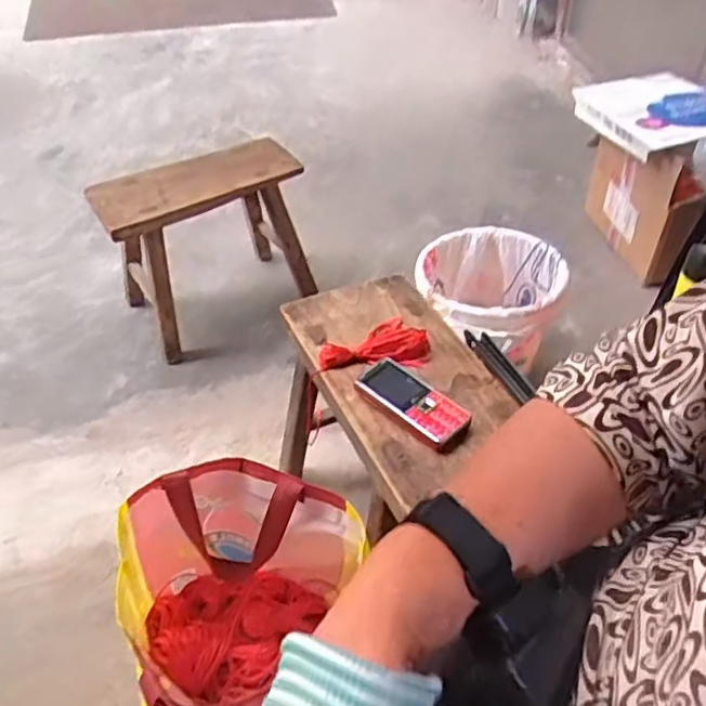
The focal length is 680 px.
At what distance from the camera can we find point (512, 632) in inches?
12.21

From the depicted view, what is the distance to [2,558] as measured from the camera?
0.936 meters

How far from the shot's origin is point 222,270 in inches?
57.20

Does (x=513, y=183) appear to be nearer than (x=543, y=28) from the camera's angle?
Yes

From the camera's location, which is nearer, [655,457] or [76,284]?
[655,457]

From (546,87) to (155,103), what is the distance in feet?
3.295

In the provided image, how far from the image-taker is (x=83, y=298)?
4.607 feet

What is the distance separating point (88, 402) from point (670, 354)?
102.0cm

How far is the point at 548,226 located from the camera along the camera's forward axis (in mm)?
1367

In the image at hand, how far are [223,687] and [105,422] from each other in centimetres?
51.6

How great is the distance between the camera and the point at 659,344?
14.18 inches

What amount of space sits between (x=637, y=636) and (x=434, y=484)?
33.4cm

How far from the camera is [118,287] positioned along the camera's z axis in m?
1.368

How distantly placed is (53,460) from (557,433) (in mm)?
919

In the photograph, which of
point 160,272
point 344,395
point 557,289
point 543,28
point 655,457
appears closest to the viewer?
point 655,457

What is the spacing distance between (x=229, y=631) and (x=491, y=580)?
552mm

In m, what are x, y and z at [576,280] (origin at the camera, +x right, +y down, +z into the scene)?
(0.442, -0.142, 1.339)

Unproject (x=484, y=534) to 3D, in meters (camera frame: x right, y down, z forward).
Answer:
(0.063, 0.087, 0.326)

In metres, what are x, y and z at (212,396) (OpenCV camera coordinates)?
(-0.237, 0.074, 1.145)

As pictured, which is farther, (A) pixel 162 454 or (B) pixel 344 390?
(A) pixel 162 454

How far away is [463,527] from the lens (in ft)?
1.069

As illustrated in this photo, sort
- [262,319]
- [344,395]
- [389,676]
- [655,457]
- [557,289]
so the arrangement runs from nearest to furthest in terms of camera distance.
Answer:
[389,676] < [655,457] < [344,395] < [557,289] < [262,319]

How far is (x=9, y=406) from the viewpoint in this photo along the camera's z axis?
115.3 centimetres
